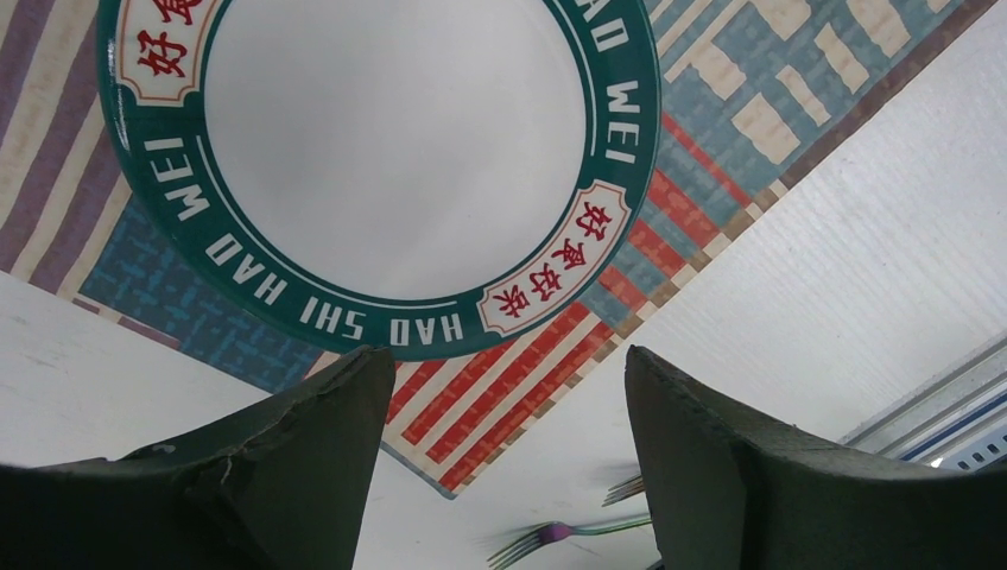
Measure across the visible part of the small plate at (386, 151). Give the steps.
Physical size ≈ 19.7 cm
Edge pixels: (128, 180), (647, 180)
Apparent size = 647 - 128 = 519 px
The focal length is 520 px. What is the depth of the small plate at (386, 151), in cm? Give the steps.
Distance = focal length · physical size / apparent size = 520 · 19.7 / 519 = 19.7 cm
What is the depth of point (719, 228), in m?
0.241
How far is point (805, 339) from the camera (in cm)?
29.3
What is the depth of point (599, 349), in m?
0.269
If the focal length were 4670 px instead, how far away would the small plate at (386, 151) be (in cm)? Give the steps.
Distance = focal length · physical size / apparent size = 4670 · 19.7 / 519 = 177.3 cm
